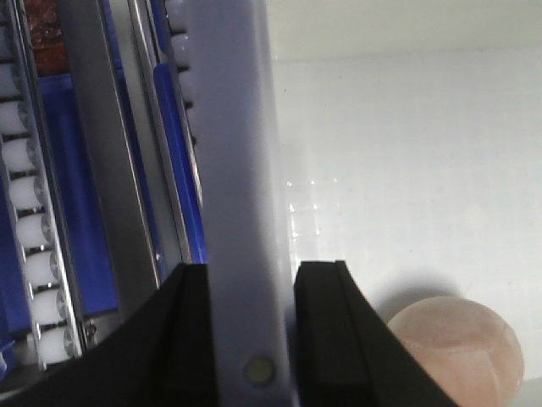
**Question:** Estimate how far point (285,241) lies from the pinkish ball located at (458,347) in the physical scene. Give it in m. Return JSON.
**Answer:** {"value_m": 0.177}

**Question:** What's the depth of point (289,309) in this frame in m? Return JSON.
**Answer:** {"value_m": 0.082}

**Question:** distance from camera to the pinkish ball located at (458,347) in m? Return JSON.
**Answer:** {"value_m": 0.209}

